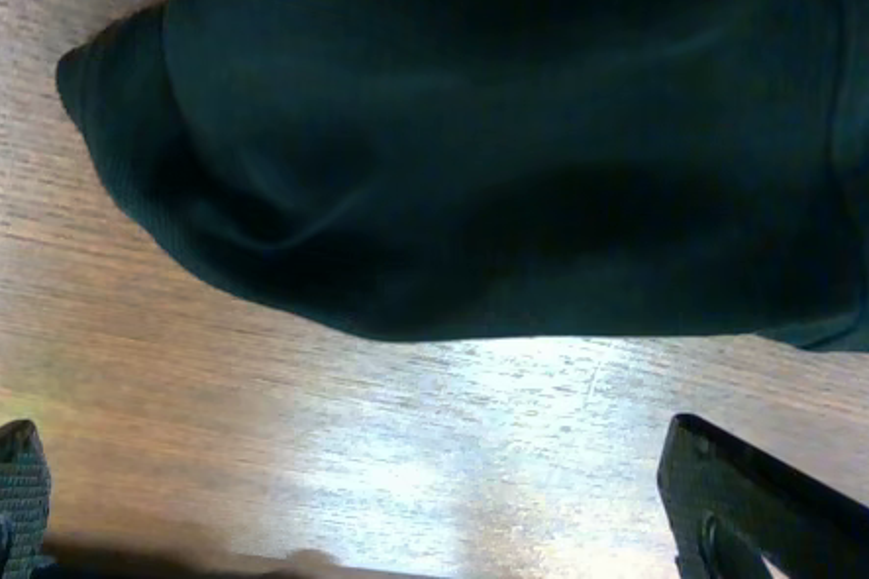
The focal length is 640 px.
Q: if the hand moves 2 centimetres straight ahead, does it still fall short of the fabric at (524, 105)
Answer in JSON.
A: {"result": true}
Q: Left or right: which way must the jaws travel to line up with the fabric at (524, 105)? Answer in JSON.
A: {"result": "right"}
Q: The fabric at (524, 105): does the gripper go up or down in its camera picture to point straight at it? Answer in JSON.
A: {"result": "up"}
